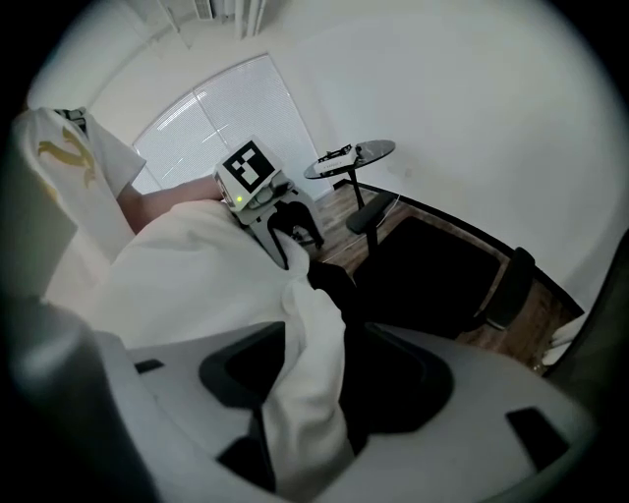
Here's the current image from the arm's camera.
Which one is less deep in the scene, pixel column 253, row 234 or pixel column 257, row 164? Answer: pixel column 257, row 164
Can you tell how far pixel column 349, row 128 is from the camera in inches? Digits only. Answer: 58.9
Which is closer: pixel column 222, row 155, pixel column 261, row 154? Answer: pixel column 261, row 154
Find the depth of pixel column 276, row 177. Report lengths in inches. Digits only. Answer: 7.7
